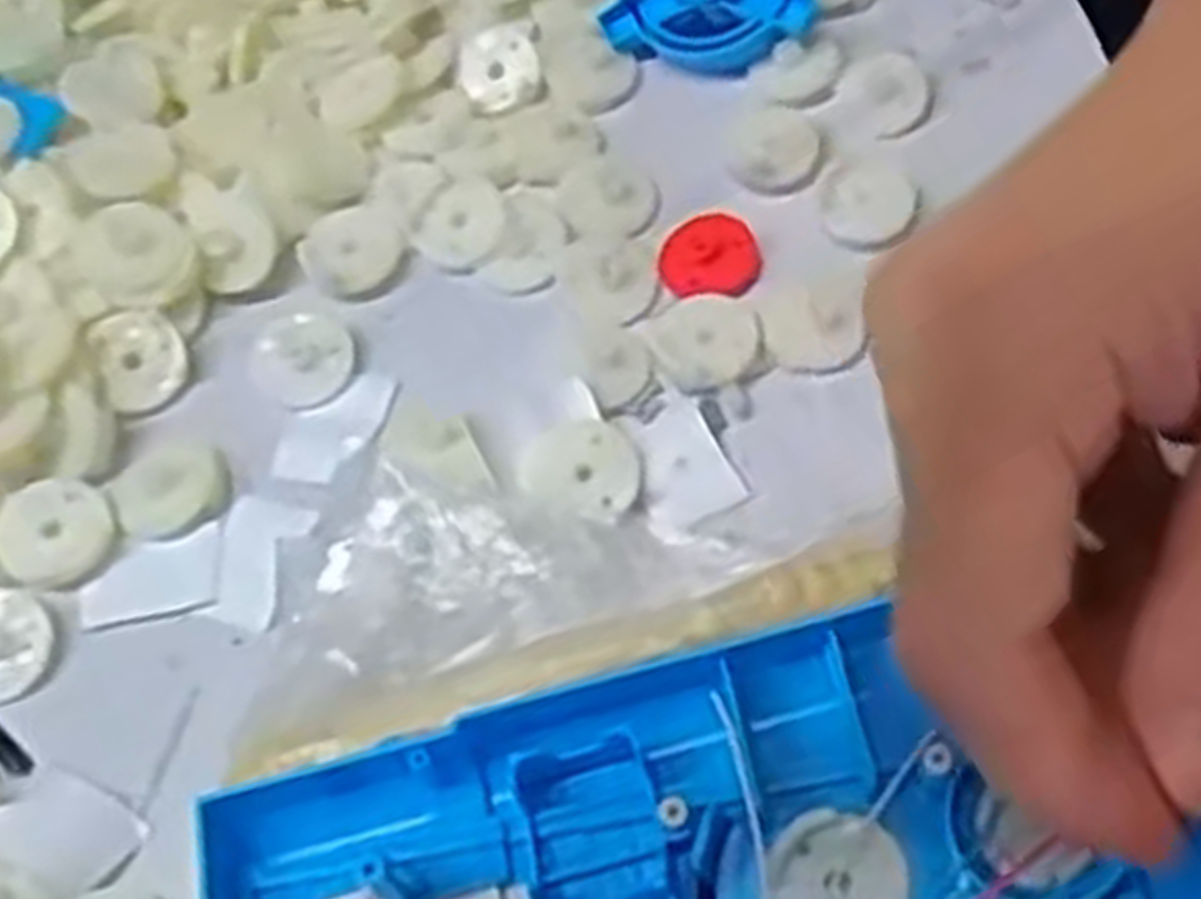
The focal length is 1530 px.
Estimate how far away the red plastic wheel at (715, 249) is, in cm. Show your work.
Edge pixels: (656, 258), (763, 258)
Physical size ≈ 2.5 cm
Size in the image = 763 − 656 = 107 px
Depth = focal length × physical size ÷ size in the image = 1530 × 2.5 ÷ 107 = 35.7 cm
